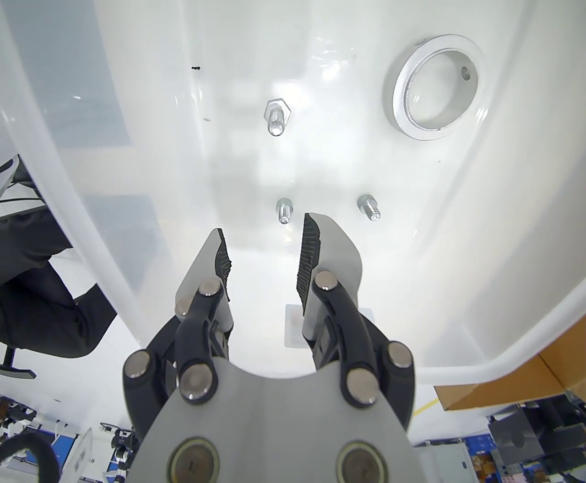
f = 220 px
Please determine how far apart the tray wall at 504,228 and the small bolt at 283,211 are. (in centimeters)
18.8 cm
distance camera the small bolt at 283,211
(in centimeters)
15.9 cm
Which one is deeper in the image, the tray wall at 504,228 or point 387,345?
The tray wall at 504,228
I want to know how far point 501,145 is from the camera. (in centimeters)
13.1 cm
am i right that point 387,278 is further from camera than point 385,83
Yes
